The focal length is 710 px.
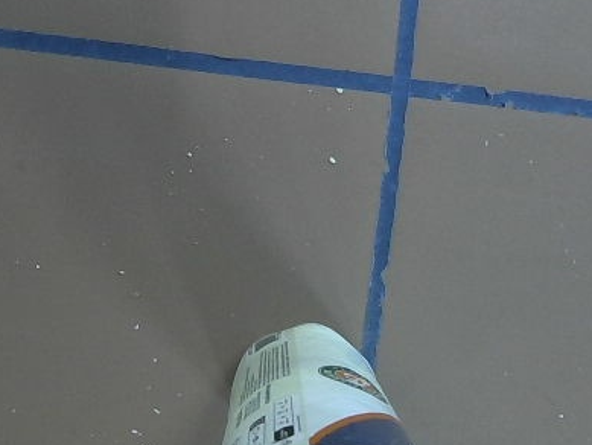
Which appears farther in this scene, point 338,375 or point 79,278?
point 79,278

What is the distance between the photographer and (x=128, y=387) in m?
0.395

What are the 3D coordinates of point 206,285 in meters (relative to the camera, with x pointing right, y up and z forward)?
(-0.050, -0.035, 0.394)

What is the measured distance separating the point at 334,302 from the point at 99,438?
15.1 centimetres

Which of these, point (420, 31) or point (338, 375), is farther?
point (420, 31)

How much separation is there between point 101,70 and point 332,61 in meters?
0.126

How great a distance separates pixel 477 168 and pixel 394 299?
87 mm

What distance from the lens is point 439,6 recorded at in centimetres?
39.1

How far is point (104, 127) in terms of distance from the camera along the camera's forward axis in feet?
1.274

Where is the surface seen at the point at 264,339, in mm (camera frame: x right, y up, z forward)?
(-16, -60, 361)

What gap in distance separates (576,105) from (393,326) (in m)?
0.161

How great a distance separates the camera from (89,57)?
0.386 metres

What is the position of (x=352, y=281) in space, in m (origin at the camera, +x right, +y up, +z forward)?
(0.032, -0.033, 0.397)

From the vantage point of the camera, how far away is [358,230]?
0.395m

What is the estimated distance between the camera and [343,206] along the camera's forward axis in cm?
39.5

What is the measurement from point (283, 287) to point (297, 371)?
121 millimetres

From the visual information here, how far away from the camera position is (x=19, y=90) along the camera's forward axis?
386 millimetres

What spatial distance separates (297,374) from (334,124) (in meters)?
0.166

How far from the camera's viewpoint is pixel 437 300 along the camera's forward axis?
1.309 feet

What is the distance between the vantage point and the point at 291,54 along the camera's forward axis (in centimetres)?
38.9
